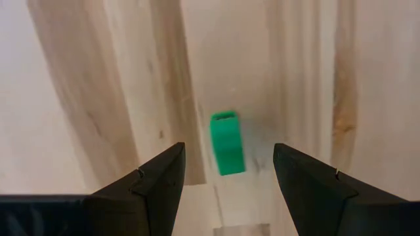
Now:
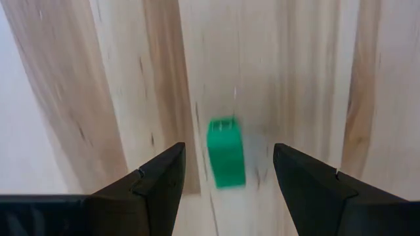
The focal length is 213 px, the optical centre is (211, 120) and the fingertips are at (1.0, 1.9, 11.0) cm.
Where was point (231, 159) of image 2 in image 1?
[231, 150]
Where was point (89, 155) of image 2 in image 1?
[105, 149]
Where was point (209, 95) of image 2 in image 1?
[211, 93]
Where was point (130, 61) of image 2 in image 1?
[140, 64]
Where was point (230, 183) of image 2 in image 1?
[232, 172]
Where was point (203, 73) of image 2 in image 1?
[205, 73]
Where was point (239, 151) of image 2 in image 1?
[238, 142]
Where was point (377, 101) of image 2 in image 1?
[360, 92]
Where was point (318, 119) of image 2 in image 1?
[308, 110]
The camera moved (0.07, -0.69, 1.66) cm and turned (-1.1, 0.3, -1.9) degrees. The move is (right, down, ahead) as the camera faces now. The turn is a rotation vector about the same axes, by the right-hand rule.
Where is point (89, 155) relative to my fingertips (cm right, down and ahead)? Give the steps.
Match in image 1: (105, 149)
Lens distortion: small
Without the rotation = (105, 149) rotated by (1.1, -0.3, 1.9) degrees = (103, 141)
Disparity in x = 103 - 89 = 14 px
Pixels from centre = 103 - 211 = -108 px
Depth = (focal length × move right - pixels from centre × move ahead) / disparity = (213 × 0.07 - (-108) × 1.66) / 14 = (14.91 - (-179.28)) / 14 = 194.19 / 14 = 13.9 cm
Right of the camera = (x - centre x) × depth / focal length = (89 - 211) × 13.9 / 213 = -8.0 cm
Down from the camera = (y - centre y) × depth / focal length = (155 - 120) × 13.9 / 213 = 2.3 cm
Offset = (right, down, depth) - fingertips = (-8.0, 2.3, 13.9) - (1.0, 1.9, 11.0) = (-9.0, 0.4, 2.9) cm
Between the fingers? no
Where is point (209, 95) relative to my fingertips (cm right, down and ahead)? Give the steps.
Match in image 1: (211, 93)
Lens distortion: small
Without the rotation = (211, 93) rotated by (1.1, -0.3, 1.9) degrees = (211, 89)
Disparity in y = 89 - 95 = -6 px, too small to triangulate
Estimated depth ≈ 12.5 cm
Right of the camera = (x - centre x) × depth / focal length = (209 - 211) × 12.5 / 213 = -0.1 cm
Down from the camera = (y - centre y) × depth / focal length = (95 - 120) × 12.5 / 213 = -1.5 cm
Offset = (right, down, depth) - fingertips = (-0.1, -1.5, 12.5) - (1.0, 1.9, 11.0) = (-1.1, -3.4, 1.5) cm
Between the fingers? no
